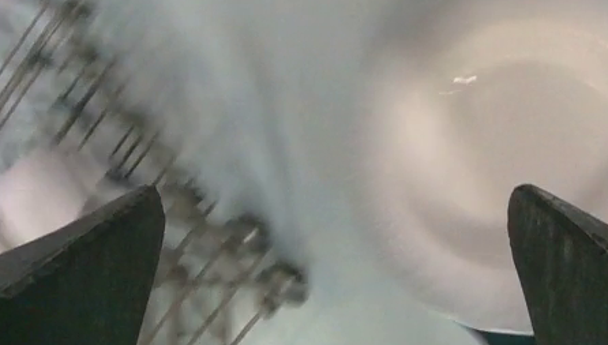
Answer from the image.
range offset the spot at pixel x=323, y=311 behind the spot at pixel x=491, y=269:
12.3 cm
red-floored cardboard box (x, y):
Red-floored cardboard box not found
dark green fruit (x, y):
No dark green fruit in this image
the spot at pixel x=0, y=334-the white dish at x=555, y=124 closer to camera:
The spot at pixel x=0, y=334
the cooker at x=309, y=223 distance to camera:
No cooker in this image
